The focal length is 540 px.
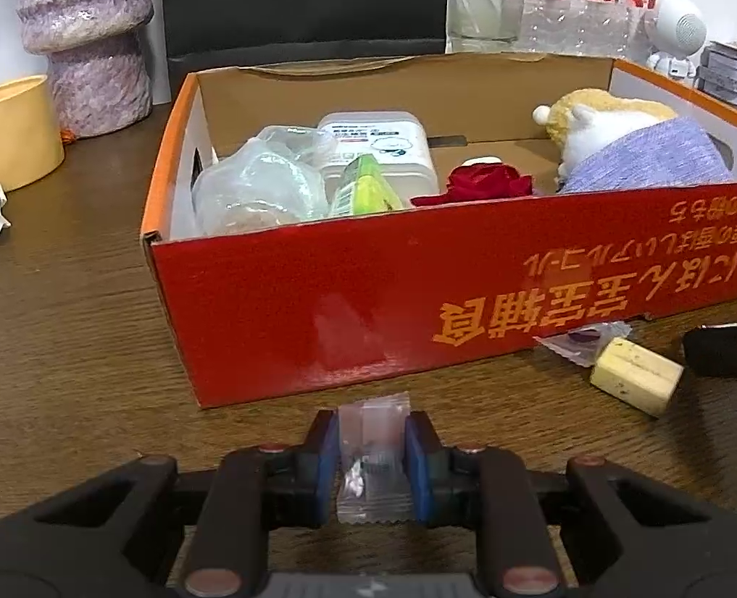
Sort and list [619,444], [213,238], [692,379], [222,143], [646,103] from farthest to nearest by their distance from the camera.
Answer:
[222,143] > [646,103] > [692,379] > [619,444] > [213,238]

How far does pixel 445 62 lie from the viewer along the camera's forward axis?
34.8 cm

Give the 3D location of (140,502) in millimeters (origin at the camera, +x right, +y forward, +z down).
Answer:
(-36, 77, 32)

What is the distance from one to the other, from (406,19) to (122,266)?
33.2cm

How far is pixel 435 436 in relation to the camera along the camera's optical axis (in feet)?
0.385

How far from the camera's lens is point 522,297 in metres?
0.184

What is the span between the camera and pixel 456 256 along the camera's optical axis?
0.165 meters

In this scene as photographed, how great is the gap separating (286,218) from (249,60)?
305 millimetres

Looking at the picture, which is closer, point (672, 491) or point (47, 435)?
point (672, 491)

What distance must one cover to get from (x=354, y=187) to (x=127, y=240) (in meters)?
0.153

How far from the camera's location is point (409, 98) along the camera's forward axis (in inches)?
14.04

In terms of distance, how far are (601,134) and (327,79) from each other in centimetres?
17.9

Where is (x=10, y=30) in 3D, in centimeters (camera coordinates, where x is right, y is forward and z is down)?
(-39.8, 44.8, -29.6)

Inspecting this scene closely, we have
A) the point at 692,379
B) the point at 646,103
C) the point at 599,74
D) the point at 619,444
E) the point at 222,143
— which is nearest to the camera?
the point at 619,444

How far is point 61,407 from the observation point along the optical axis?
185mm

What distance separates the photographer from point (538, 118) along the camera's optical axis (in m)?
0.352

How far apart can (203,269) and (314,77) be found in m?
0.232

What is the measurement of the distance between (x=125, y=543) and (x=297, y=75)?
321 millimetres

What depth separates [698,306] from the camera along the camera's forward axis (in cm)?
22.1

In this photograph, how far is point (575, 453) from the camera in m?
0.166

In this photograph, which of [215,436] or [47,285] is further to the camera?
[47,285]

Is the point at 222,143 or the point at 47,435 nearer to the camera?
the point at 47,435

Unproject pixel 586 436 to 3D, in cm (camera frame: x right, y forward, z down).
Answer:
(7.5, 17.1, 4.7)
